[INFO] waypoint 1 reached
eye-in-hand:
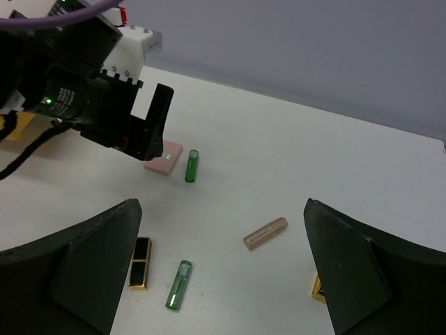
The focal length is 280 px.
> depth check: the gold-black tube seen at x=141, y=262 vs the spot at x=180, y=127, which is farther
the spot at x=180, y=127
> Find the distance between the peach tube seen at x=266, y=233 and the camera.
45 centimeters
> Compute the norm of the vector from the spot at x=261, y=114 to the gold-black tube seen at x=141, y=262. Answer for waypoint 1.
41 centimeters
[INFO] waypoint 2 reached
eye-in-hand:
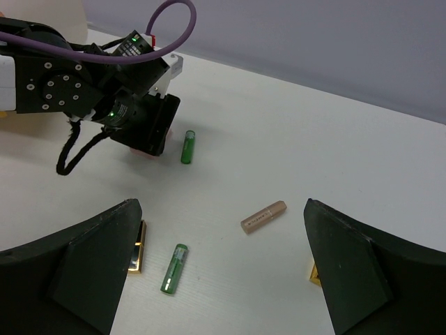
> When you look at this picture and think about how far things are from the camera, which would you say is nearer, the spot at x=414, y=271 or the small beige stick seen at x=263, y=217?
the spot at x=414, y=271
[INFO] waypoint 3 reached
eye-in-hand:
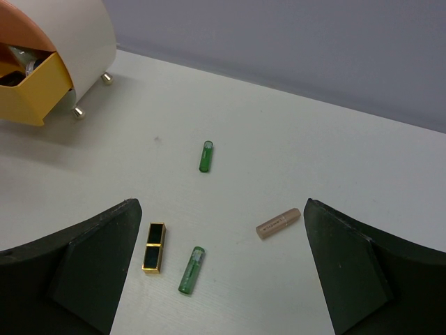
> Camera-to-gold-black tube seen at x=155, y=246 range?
41 centimeters
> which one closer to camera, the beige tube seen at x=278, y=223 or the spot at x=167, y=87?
the beige tube seen at x=278, y=223
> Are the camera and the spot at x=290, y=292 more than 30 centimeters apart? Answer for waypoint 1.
yes
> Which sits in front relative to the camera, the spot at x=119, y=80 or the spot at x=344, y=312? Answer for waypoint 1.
the spot at x=344, y=312
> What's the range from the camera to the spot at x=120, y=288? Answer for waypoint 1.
12 centimeters
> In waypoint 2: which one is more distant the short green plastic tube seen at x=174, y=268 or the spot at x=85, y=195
the spot at x=85, y=195
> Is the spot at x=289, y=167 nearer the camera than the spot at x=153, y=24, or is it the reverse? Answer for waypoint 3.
the spot at x=289, y=167
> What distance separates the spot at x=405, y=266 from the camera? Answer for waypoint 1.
7 centimeters
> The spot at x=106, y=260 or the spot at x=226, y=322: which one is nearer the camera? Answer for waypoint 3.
the spot at x=106, y=260
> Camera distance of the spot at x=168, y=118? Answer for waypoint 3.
61 centimeters
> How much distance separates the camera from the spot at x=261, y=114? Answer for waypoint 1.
63 centimeters
